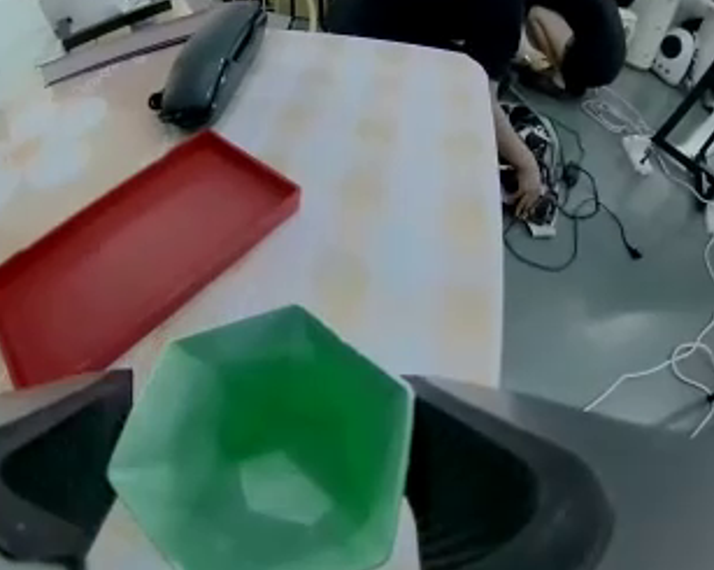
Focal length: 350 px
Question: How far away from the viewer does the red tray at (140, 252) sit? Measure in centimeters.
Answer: around 18.8 cm

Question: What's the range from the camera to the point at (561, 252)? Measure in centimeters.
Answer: around 110.0 cm

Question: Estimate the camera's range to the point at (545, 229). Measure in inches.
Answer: around 44.4 in

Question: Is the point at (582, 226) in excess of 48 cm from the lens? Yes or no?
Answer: yes

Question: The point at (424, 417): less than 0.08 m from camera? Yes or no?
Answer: no

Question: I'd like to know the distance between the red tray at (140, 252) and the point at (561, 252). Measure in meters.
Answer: around 1.205 m

